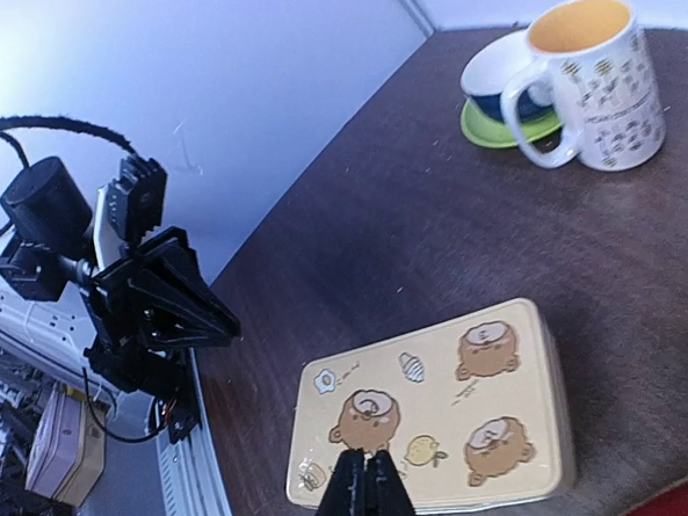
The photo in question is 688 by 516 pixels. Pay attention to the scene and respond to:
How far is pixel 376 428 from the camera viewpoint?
0.776ft

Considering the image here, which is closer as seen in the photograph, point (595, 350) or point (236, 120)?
point (595, 350)

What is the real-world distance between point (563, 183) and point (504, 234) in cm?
7.0

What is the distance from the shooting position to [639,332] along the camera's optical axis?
19.6cm

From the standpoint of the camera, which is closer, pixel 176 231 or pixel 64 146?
pixel 176 231

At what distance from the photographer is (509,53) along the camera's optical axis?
0.359 meters

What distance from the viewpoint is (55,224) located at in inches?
9.72

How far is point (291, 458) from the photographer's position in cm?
26.5

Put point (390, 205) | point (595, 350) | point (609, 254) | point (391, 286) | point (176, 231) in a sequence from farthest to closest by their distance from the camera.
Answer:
point (390, 205)
point (391, 286)
point (176, 231)
point (609, 254)
point (595, 350)

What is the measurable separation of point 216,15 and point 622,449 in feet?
2.414

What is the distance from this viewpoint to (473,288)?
30.7 centimetres

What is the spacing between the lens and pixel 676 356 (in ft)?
0.560

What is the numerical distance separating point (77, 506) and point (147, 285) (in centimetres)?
76.8

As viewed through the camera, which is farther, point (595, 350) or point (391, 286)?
point (391, 286)

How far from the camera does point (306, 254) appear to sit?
0.509m

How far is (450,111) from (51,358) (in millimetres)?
836

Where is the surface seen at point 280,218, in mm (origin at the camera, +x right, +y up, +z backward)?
(-102, 63, -625)

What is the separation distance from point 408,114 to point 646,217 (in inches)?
14.94

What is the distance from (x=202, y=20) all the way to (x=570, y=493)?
0.739 m

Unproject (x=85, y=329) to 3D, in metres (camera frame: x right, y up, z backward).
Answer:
(-0.352, -0.097, -0.450)

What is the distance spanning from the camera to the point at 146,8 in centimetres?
49.1

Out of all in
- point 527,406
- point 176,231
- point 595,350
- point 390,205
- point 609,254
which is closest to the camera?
point 527,406

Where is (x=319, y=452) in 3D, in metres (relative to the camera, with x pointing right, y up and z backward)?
(-0.018, -0.137, -0.254)
